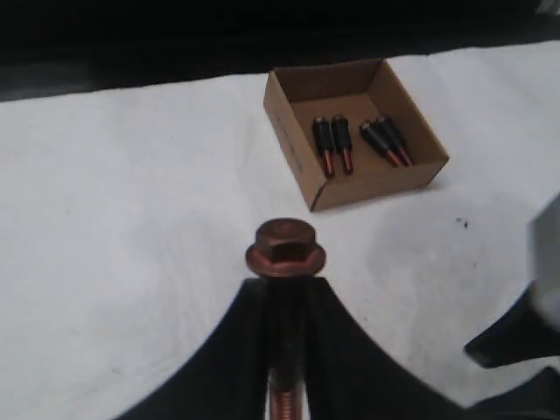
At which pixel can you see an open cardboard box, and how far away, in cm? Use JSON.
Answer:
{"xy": [293, 141], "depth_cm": 42.6}

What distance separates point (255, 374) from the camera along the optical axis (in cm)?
7.9

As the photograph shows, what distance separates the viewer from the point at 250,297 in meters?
0.103

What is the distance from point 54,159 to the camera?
1.313ft

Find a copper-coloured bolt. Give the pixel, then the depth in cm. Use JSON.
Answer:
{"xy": [286, 249], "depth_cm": 10.1}

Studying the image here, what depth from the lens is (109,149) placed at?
41.8 centimetres

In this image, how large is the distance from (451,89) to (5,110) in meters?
0.513

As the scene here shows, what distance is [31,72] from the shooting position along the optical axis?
17.78 inches

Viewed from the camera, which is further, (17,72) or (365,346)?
(17,72)

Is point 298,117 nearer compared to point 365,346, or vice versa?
point 365,346

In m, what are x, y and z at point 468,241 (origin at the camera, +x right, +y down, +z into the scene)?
(0.192, 0.051, 0.444)

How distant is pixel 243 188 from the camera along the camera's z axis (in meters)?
0.424

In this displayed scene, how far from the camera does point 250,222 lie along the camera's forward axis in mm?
405

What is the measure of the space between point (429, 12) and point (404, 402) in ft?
2.275

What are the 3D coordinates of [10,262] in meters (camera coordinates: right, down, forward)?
(-0.213, 0.056, 0.344)

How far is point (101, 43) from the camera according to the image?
19.44 inches

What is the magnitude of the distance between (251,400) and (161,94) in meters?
0.438

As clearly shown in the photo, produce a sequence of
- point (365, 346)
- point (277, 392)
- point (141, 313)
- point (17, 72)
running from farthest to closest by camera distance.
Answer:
point (17, 72) > point (141, 313) > point (277, 392) > point (365, 346)

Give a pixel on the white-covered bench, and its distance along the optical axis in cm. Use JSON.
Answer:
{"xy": [132, 220], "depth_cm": 38.3}
